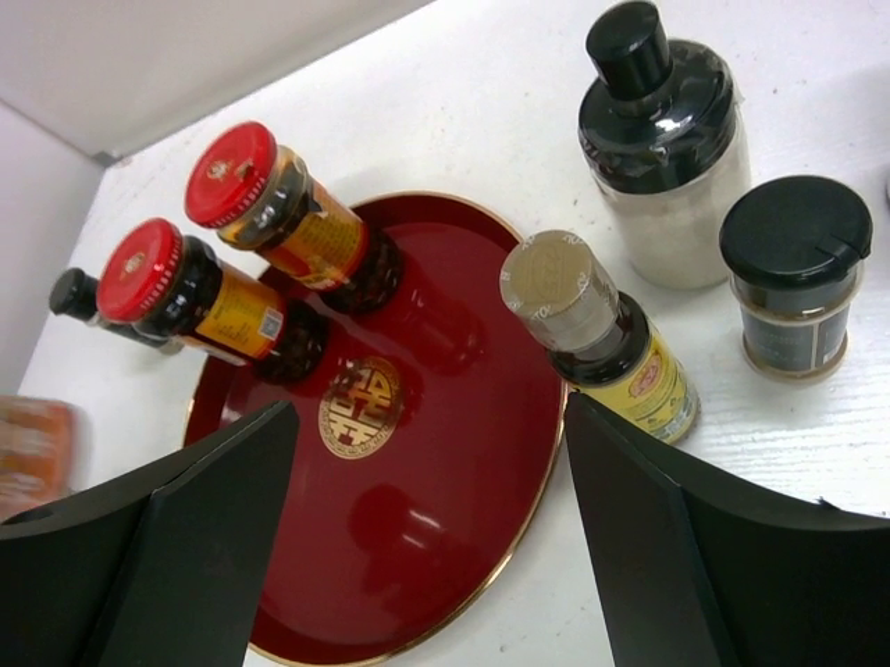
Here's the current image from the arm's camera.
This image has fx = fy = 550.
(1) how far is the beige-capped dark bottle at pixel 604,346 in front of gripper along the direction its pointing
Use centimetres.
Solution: Roughly 2.7cm.
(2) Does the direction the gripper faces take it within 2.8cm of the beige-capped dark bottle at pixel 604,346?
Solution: No.
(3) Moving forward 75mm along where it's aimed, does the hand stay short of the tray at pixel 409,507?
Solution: No.
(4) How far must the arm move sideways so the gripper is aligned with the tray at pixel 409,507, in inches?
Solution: 0.7in to the left.
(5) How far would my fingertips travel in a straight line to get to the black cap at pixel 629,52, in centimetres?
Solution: Roughly 13.7cm.
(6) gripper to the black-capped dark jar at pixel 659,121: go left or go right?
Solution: Right.
